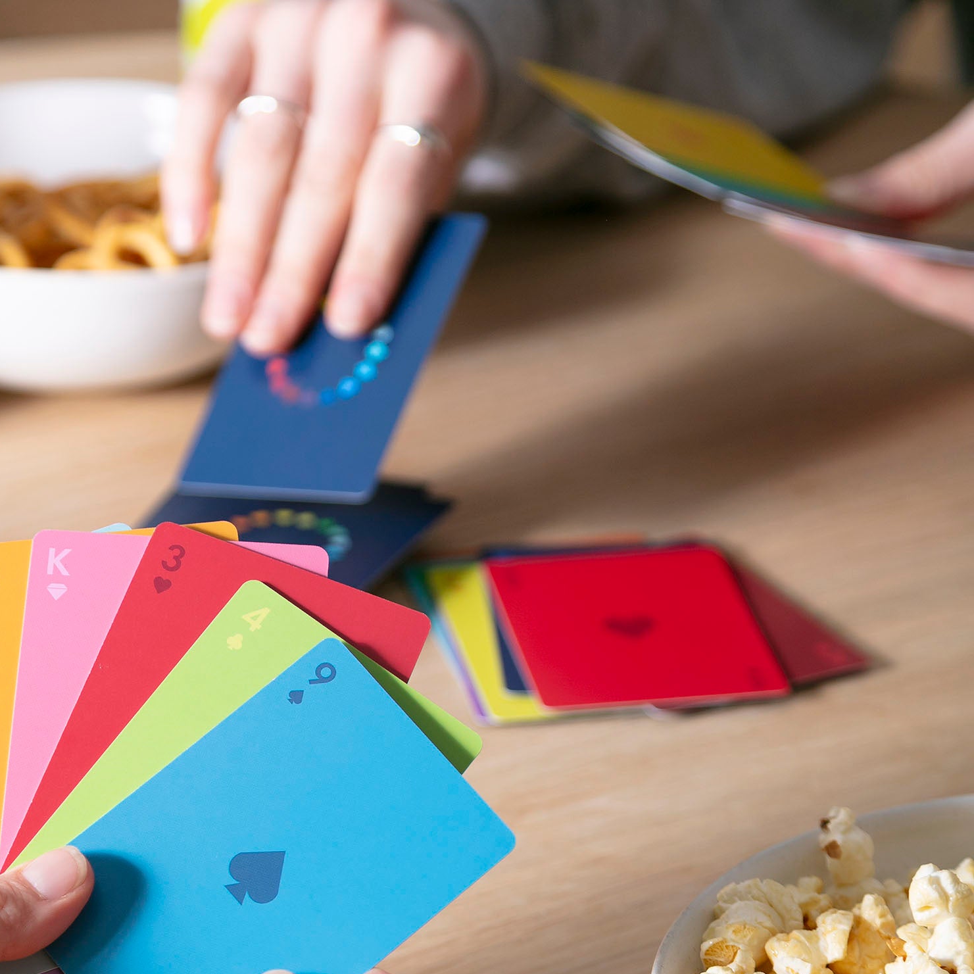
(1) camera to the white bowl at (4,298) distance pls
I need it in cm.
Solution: About 67.0 centimeters from the camera.
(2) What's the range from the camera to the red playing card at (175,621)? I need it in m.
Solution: It's roughly 0.441 meters from the lens.
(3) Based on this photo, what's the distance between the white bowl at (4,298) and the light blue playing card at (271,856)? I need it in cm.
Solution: Just about 30.1 centimeters.
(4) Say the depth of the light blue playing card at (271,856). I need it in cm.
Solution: It's roughly 42.6 centimeters from the lens.
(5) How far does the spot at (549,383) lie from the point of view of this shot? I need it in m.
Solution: It's 0.748 meters away.
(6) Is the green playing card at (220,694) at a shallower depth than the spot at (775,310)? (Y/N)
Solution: Y
